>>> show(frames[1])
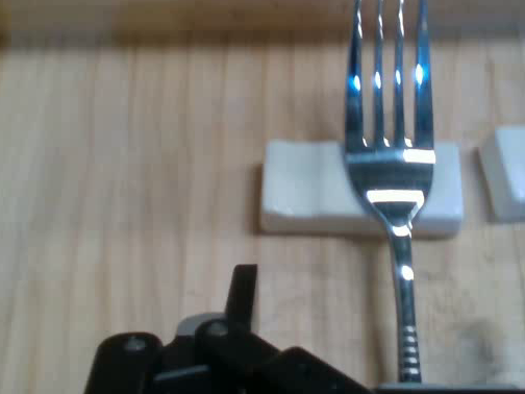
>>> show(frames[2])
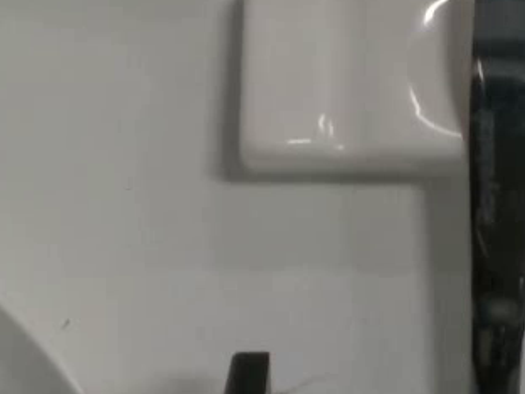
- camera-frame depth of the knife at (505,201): 223 mm.
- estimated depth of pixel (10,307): 234 mm.
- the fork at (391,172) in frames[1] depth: 224 mm.
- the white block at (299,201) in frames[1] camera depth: 226 mm.
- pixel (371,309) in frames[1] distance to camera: 225 mm.
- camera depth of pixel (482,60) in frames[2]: 220 mm.
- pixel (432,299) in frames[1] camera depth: 226 mm.
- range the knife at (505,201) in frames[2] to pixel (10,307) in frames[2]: 114 mm.
